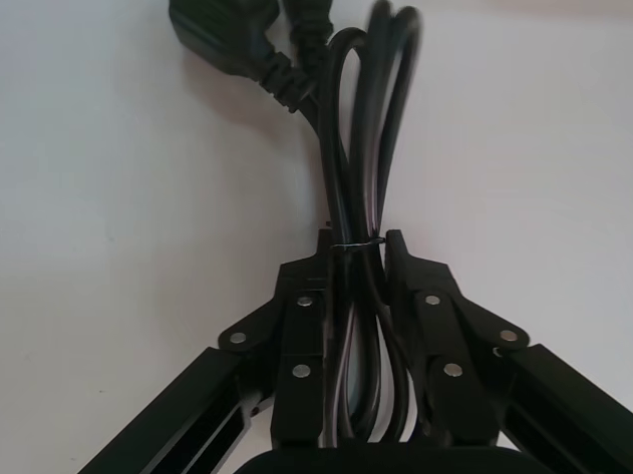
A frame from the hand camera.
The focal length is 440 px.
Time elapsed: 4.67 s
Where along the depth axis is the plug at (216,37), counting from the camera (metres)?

Depth: 0.132 meters.

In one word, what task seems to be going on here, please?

Grasping

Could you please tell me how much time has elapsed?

4.67 s

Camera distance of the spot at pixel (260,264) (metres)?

I'd say 0.162 meters.

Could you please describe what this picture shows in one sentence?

A black robotic gripper is positioned around a bundled black power cable held together with a thin tie, lying on a plain white surface.

